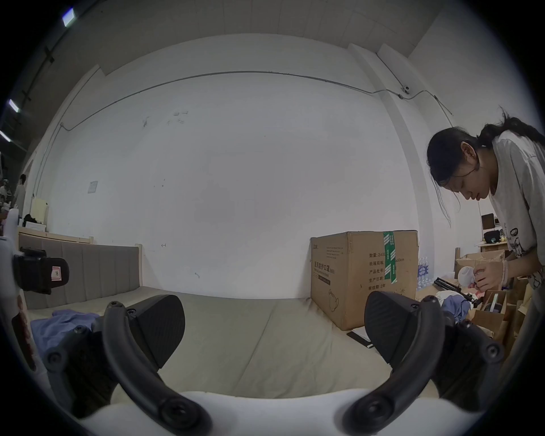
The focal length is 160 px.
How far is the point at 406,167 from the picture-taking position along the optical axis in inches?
61.18

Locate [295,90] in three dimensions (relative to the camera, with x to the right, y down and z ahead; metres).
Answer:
(0.302, -1.634, 1.625)

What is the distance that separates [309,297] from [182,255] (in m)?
1.111

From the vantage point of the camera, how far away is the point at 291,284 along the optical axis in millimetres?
1224

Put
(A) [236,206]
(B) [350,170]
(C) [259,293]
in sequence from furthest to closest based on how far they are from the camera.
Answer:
(B) [350,170] → (A) [236,206] → (C) [259,293]

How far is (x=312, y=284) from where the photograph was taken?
3.883ft

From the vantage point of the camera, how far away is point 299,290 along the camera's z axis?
1.218 meters

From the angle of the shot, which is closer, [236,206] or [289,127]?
[236,206]

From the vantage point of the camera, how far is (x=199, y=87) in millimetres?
1554

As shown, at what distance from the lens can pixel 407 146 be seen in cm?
155.6

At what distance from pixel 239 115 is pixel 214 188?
86.7 centimetres

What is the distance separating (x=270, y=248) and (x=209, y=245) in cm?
50.1

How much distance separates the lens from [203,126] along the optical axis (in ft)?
4.672

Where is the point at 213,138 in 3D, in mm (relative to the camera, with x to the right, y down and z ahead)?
(-575, -788, 1402)

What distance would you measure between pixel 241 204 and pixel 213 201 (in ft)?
0.790

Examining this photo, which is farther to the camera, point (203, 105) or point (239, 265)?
point (203, 105)

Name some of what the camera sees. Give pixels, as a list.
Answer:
- person (516, 206)

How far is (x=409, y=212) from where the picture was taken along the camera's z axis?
1442 mm
